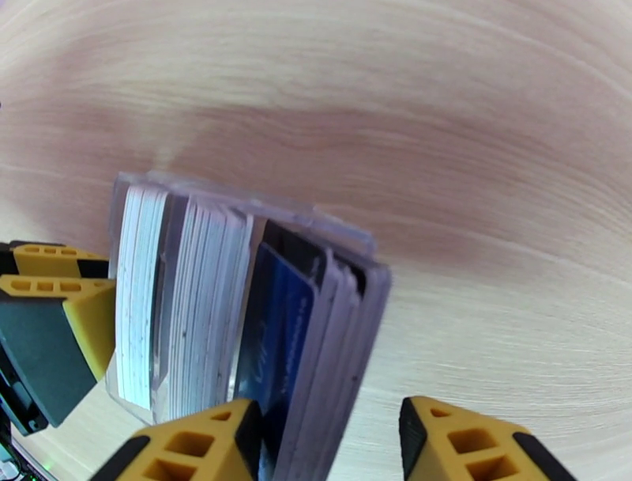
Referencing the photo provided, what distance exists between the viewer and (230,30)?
140 millimetres

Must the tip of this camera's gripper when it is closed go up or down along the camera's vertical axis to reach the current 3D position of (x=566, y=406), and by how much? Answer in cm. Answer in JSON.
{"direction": "down", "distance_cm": 5.1}

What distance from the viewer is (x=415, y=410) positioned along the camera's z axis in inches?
3.07

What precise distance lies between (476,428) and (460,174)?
110 millimetres

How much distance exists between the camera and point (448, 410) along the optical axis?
0.250 ft

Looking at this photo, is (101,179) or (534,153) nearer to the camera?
(534,153)

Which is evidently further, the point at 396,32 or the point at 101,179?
the point at 101,179

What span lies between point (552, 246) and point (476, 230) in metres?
0.05

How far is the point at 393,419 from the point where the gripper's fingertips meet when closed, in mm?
85

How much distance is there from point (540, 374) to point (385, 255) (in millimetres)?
116

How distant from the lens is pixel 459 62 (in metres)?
0.13

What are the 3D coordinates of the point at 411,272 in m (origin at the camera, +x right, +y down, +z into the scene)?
(0.038, 0.011, 0.147)

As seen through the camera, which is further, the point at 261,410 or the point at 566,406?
the point at 566,406

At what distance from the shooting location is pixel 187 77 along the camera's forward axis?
14.5 centimetres

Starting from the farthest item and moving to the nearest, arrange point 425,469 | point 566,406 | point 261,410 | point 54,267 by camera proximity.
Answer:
point 566,406 → point 54,267 → point 261,410 → point 425,469

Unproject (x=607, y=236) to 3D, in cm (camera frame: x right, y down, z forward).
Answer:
(15.9, -0.7, 13.5)

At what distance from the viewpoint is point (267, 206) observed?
0.15 m

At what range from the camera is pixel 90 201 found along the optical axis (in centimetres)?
15.8

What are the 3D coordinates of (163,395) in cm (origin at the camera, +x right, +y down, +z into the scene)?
(-6.1, 5.4, 10.3)

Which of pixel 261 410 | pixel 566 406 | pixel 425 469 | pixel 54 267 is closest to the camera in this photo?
pixel 425 469

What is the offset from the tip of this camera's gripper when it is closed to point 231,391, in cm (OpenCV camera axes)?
(-3.2, -0.5, 0.1)

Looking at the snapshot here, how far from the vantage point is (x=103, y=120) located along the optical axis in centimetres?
15.2

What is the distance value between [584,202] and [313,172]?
14.6 cm

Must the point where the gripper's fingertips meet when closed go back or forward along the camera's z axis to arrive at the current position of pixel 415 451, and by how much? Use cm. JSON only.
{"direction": "back", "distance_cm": 1.8}

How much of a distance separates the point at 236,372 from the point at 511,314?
0.429ft

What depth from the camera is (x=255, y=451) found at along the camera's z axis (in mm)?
80

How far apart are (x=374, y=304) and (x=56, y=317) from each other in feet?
0.33
